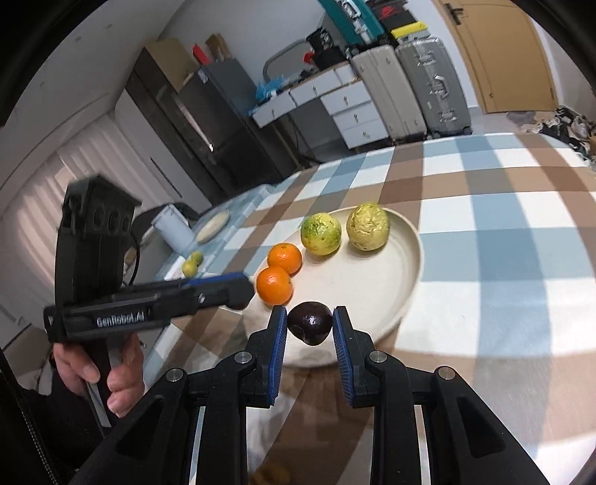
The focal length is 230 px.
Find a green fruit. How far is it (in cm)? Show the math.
Pixel: (321, 230)
Opposite edges: (321, 213), (321, 255)
Size in pixels = 255 − 213 = 42 px
Physical size ≈ 4.9 cm
Distance from the camera = focal length × physical size ÷ size in pixels = 230 × 4.9 ÷ 42 = 26.8 cm
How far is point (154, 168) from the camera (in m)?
2.68
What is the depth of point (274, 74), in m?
1.70
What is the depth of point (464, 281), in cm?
16.6
